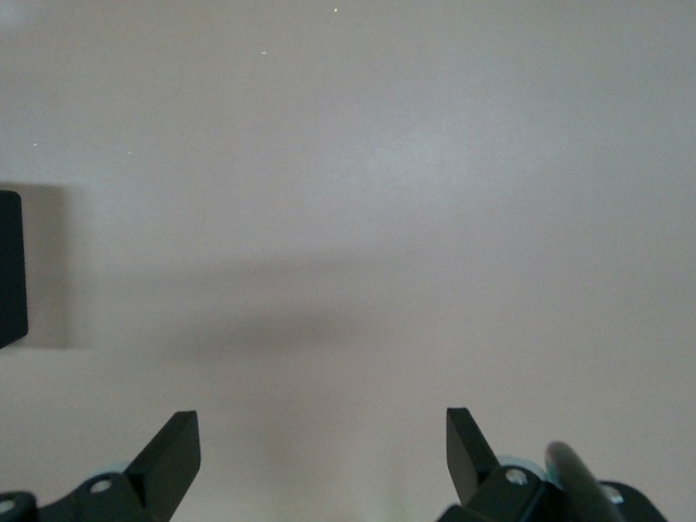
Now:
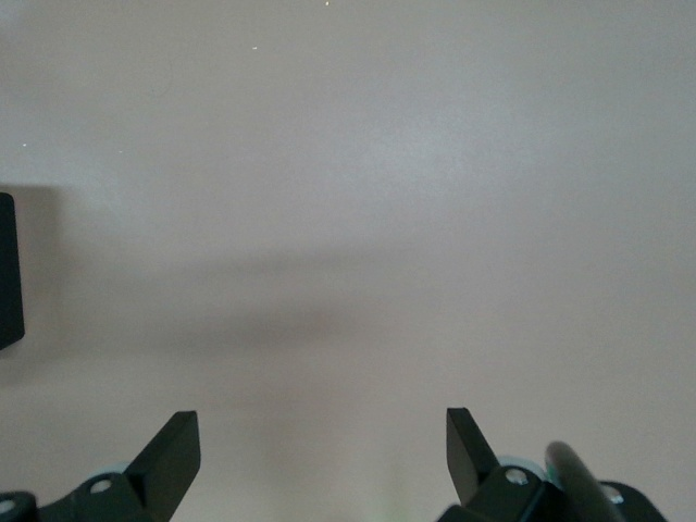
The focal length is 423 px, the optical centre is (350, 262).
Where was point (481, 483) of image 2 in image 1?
on the gripper
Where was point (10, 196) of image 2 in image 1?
[17, 194]
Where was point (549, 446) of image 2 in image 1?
[549, 446]
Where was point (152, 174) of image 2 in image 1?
[160, 175]
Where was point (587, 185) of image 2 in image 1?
[587, 191]
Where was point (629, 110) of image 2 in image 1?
[628, 119]
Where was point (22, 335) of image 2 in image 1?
[25, 333]
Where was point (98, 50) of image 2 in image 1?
[109, 52]
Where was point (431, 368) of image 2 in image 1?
[432, 369]
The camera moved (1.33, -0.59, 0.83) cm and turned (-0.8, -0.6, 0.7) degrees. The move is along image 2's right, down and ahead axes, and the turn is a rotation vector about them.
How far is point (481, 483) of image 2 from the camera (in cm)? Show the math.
Same point in image 1: it moves with the camera, so can't triangulate
Depth by eye ≈ 11.6 cm
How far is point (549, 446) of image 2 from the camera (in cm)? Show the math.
Same point in image 1: (549, 446)
Lens distortion: small
Without the rotation = (549, 446) rotated by (0.8, 0.6, -0.7) degrees = (555, 437)
Disparity in y = 437 - 446 = -9 px, too small to triangulate
Depth by eye ≈ 62.1 cm
